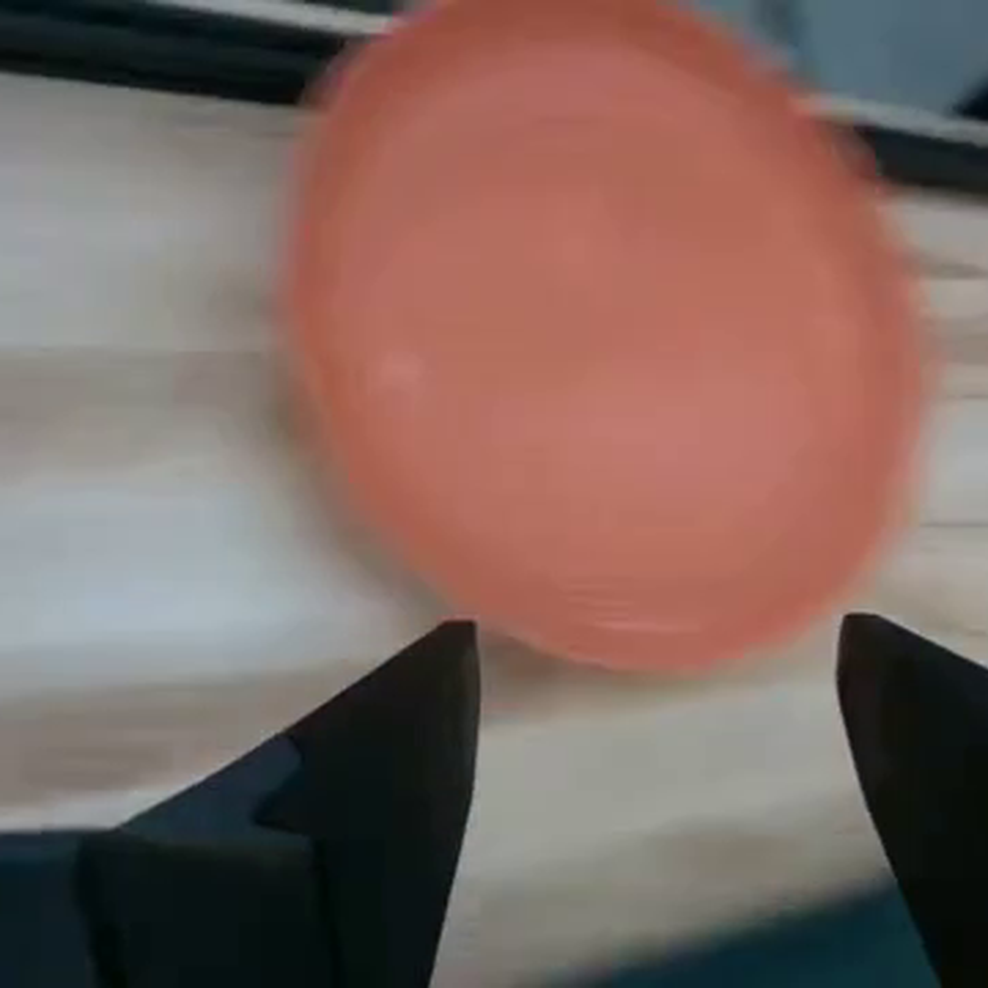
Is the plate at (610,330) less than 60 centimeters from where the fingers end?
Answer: yes
